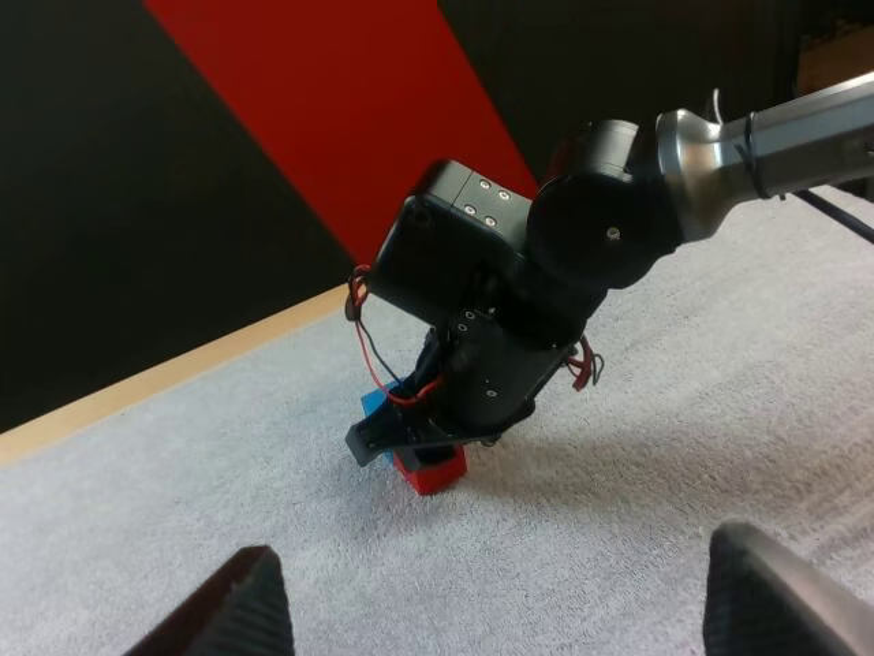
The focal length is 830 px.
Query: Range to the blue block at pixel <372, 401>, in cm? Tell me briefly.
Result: I'd say 60.9 cm.
